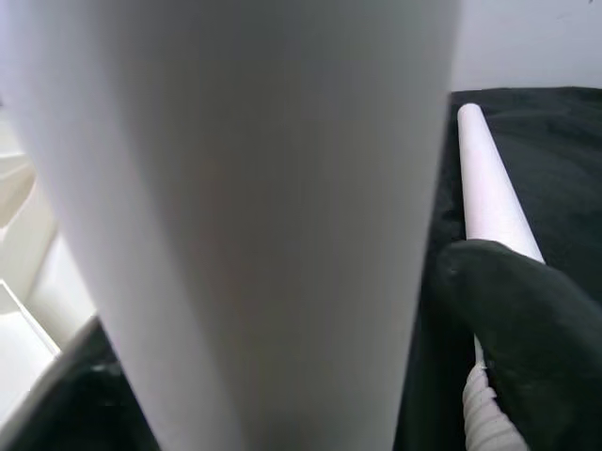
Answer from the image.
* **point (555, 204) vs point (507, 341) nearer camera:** Point (507, 341).
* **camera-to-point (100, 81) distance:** 0.038 metres.
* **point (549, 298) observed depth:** 0.065 metres.
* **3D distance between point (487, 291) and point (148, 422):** 0.067 metres.
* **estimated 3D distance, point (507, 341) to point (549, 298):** 0.011 metres.
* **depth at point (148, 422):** 0.065 metres.
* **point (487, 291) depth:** 0.074 metres.
